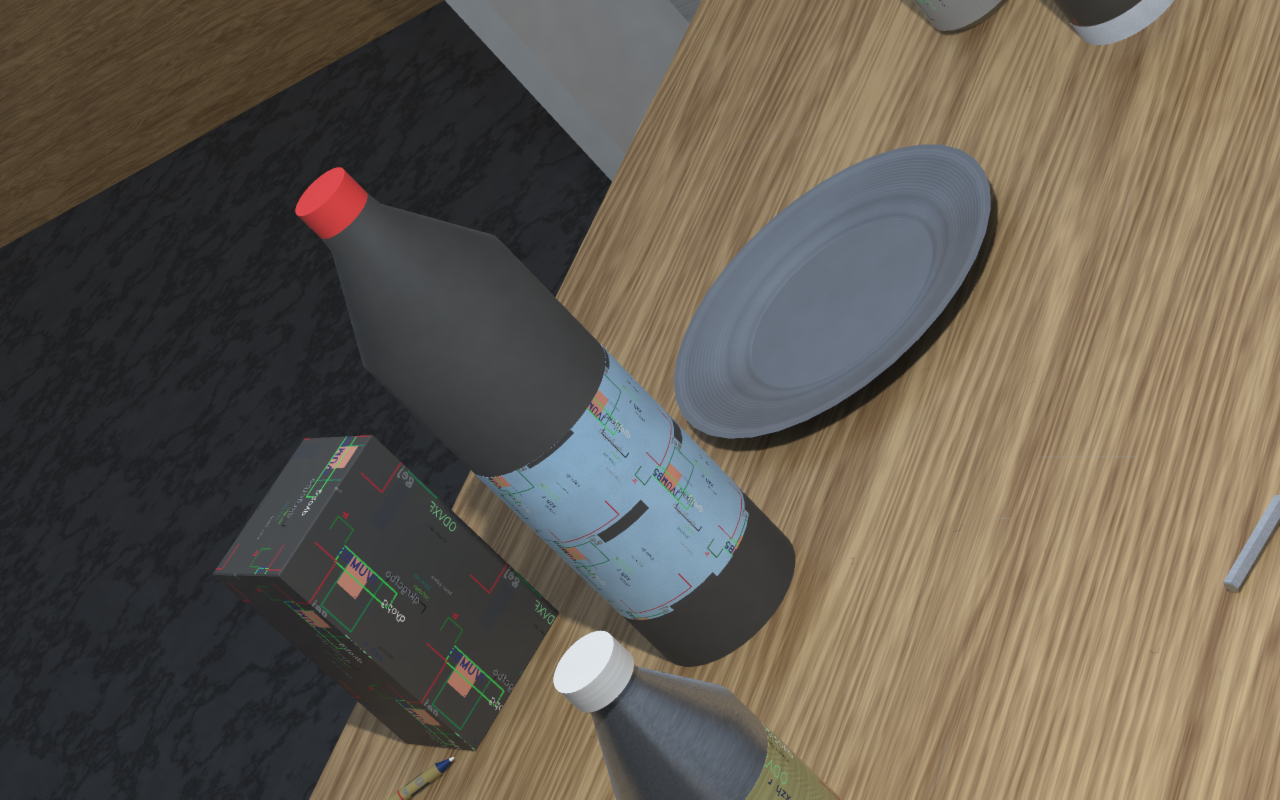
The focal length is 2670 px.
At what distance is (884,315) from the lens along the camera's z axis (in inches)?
56.98

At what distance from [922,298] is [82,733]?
8.697 feet

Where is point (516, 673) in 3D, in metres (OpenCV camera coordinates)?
(-0.067, 0.148, 1.447)

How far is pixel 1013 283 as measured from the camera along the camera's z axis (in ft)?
4.574

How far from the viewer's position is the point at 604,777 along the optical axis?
4.382 ft

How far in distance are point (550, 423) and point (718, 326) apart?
301 mm

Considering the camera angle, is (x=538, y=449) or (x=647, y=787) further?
(x=538, y=449)

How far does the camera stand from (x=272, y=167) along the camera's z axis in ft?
16.071

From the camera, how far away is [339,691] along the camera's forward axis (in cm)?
343.8

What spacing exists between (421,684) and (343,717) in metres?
2.012

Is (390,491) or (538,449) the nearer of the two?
(538,449)

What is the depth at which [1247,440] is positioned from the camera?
1.189 metres

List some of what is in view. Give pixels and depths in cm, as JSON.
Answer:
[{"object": "box", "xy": [388, 592], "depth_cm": 139.7}]

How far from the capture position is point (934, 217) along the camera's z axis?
58.08 inches

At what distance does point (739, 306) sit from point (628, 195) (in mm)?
240

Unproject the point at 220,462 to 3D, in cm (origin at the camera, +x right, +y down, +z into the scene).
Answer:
(-65.4, 9.7, 416.4)

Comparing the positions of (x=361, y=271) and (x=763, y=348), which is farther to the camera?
(x=763, y=348)

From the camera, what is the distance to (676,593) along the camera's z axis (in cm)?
131.3
